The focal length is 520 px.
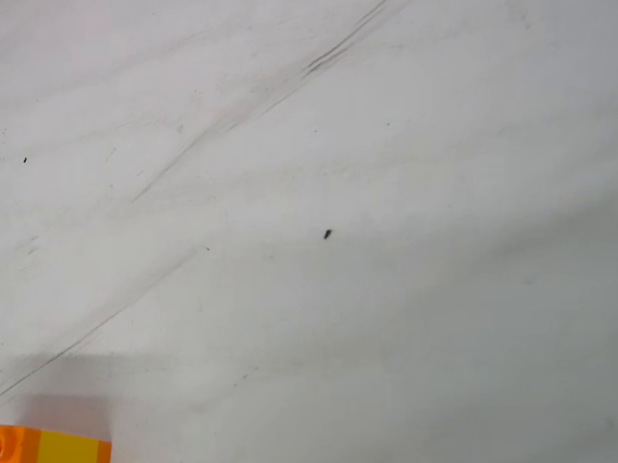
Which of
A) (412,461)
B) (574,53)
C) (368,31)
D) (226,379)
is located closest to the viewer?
(412,461)

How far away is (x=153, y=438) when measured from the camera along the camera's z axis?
21.1 cm

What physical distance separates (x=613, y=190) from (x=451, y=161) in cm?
4.9

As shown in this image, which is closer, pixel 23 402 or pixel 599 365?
pixel 599 365

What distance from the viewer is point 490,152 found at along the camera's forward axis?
0.746 ft

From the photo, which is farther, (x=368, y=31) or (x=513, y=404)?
(x=368, y=31)

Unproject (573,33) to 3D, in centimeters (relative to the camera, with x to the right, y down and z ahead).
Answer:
(9.1, -6.8, 23.8)

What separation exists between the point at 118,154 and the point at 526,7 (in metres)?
0.194

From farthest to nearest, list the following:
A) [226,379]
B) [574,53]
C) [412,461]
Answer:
[574,53] → [226,379] → [412,461]

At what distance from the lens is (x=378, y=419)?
0.646 feet

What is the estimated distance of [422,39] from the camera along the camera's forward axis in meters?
0.255

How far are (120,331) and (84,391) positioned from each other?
32 millimetres

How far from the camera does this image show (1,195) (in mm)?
295

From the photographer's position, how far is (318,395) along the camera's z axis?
0.670 feet

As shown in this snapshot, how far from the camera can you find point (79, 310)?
24.5cm

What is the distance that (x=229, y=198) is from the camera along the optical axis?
0.815 feet

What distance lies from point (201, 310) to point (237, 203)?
51 millimetres

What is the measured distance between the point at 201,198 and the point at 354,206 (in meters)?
0.073

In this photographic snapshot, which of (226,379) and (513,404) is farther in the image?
(226,379)

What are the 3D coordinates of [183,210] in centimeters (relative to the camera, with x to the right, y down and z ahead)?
(-6.3, -1.0, 25.3)

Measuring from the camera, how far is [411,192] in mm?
228

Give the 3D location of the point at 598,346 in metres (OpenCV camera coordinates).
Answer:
(0.083, 0.034, 0.194)

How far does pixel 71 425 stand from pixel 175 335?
66mm
